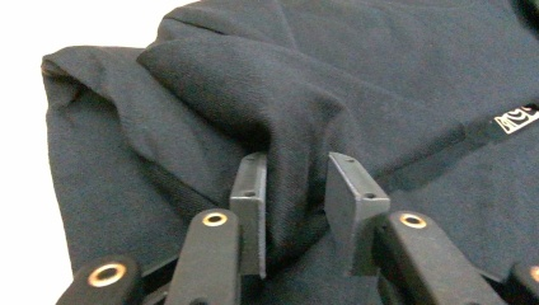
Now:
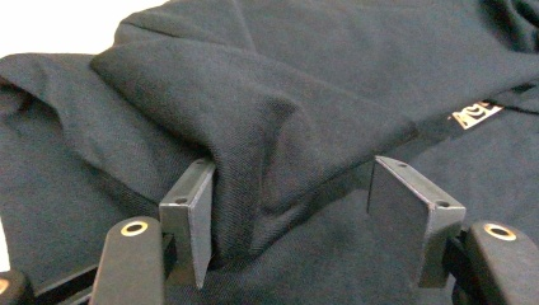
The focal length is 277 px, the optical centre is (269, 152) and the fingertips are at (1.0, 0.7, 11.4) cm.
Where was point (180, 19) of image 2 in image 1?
[224, 14]
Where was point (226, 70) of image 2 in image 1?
[280, 67]
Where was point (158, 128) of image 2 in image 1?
[206, 124]
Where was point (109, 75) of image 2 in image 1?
[159, 70]
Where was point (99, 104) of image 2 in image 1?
[152, 98]
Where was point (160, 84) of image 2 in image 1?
[217, 79]
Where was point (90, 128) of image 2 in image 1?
[145, 121]
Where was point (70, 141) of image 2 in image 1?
[126, 132]
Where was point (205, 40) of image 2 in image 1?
[250, 37]
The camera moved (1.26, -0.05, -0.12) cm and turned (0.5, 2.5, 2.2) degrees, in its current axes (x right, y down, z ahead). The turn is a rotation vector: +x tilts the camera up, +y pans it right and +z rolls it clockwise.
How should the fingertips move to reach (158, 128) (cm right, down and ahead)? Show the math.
Same point in image 1: (206, 124)
Lens distortion: small
Corrected for the turn = (206, 124) rotated by (-0.5, -2.5, -2.2) degrees = (192, 129)
Parallax in x = 192 - 158 = 34 px
Pixels from centre = 192 - 269 = -77 px
Depth = (focal length * move right - pixels from centre * move ahead) / parallax = (277 * 1.26 - (-77) * (-0.12)) / 34 = (349.02 - 9.24) / 34 = 339.78 / 34 = 10.0 cm
Right of the camera = (x - centre x) * depth / focal length = (158 - 269) * 10.0 / 277 = -4.0 cm
Down from the camera = (y - centre y) * depth / focal length = (128 - 152) * 10.0 / 277 = -0.9 cm
Offset = (right, down, depth) - fingertips = (-4.0, -0.9, 10.0) - (1.0, 0.7, 11.4) = (-5.0, -1.6, -1.4) cm
Between the fingers? no
